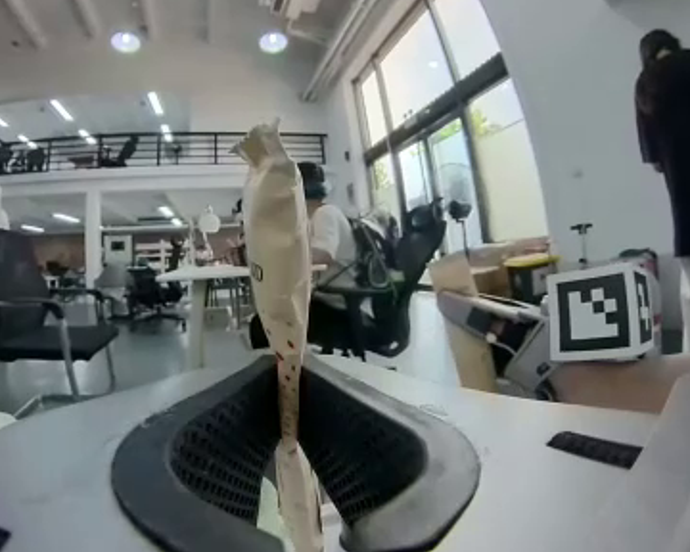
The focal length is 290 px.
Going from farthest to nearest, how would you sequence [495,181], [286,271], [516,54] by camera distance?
[495,181]
[516,54]
[286,271]

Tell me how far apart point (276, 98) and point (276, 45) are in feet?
4.282

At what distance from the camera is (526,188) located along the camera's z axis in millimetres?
2830

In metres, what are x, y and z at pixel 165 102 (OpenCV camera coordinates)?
(-3.538, -3.446, 4.407)

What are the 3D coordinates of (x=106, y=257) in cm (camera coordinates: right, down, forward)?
(-290.0, -10.5, 283.4)

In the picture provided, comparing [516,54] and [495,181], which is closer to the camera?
[516,54]

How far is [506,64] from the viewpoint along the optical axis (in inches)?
88.47

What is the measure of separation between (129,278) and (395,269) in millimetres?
3016

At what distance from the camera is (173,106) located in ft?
14.715

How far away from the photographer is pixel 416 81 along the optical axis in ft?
11.966

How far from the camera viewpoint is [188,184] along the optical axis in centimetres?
449.2

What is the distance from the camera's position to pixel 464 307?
0.940 feet

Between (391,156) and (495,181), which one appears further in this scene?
(391,156)

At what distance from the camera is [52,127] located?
362.6 centimetres

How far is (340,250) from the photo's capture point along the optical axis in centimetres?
137.7

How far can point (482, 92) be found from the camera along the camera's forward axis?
2892 mm

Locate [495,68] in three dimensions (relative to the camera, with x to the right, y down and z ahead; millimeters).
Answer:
(1721, -2082, 2529)

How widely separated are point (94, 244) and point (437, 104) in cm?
591.3

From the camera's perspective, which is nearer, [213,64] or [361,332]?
[361,332]

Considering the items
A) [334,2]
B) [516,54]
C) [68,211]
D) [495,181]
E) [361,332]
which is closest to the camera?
[361,332]

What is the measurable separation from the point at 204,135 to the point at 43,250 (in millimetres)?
4818

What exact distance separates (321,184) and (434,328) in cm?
200.5

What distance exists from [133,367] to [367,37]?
528.1cm
